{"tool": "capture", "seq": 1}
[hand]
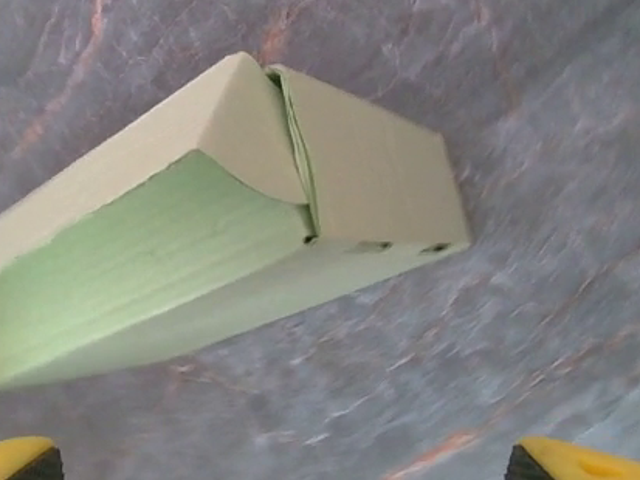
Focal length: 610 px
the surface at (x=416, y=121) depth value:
0.217 meters
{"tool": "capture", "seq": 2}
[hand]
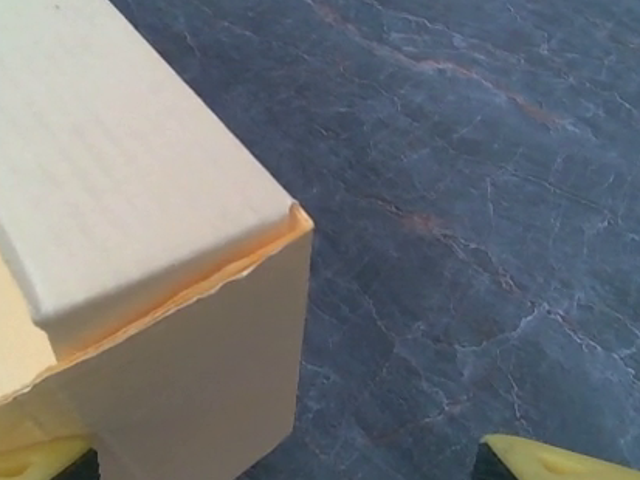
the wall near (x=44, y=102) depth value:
0.091 meters
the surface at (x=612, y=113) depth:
0.324 meters
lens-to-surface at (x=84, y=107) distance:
0.092 meters
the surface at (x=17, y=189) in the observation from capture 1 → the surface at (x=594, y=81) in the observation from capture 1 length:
0.296 meters
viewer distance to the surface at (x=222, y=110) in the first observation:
0.115 meters
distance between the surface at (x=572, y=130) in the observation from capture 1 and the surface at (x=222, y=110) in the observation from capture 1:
0.124 meters
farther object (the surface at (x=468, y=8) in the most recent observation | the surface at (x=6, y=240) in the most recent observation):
the surface at (x=468, y=8) in the most recent observation
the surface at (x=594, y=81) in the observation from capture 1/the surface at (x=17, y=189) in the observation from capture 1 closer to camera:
the surface at (x=594, y=81) in the observation from capture 1
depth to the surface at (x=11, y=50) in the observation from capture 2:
0.097 meters
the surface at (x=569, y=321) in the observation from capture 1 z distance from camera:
0.193 meters
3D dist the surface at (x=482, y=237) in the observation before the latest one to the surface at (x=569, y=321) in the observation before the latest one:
0.037 meters
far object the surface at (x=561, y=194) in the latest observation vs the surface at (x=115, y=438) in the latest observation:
the surface at (x=561, y=194) in the latest observation
